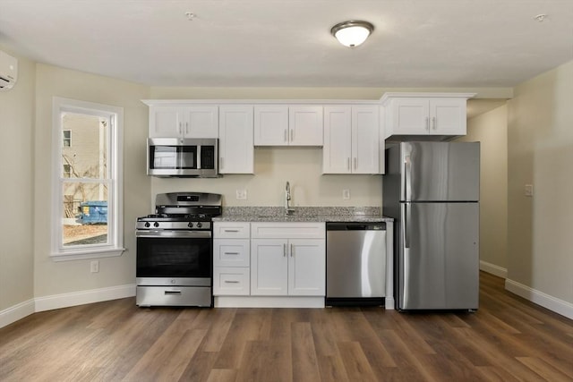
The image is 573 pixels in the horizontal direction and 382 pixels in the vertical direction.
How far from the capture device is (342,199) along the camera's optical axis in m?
4.00

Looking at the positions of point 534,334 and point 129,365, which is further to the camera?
point 534,334

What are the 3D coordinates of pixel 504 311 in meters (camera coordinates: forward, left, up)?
(3.31, -2.21, -1.23)

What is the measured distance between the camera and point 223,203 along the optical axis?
399 cm

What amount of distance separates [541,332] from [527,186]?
5.37 feet

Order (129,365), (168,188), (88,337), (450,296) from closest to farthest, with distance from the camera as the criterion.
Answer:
1. (129,365)
2. (88,337)
3. (450,296)
4. (168,188)

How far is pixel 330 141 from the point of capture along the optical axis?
369 centimetres

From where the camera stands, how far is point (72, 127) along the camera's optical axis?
353cm

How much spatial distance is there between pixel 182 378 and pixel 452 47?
3.35m

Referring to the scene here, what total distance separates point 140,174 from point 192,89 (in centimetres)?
120

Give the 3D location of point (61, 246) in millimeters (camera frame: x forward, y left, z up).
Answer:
(3426, 2367, -583)

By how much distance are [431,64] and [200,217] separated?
2823 mm

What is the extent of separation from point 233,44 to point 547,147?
11.1 ft

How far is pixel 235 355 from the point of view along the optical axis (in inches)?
94.3

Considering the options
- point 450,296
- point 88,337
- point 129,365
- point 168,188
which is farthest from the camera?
point 168,188

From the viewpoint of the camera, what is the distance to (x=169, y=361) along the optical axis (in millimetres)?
2303

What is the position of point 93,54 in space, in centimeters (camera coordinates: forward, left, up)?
(305, 181, 128)

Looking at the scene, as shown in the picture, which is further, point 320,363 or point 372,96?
point 372,96

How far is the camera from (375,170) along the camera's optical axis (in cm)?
368

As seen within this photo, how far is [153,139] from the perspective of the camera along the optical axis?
11.8 feet

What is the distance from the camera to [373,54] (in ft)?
9.89

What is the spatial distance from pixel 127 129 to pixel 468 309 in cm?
415
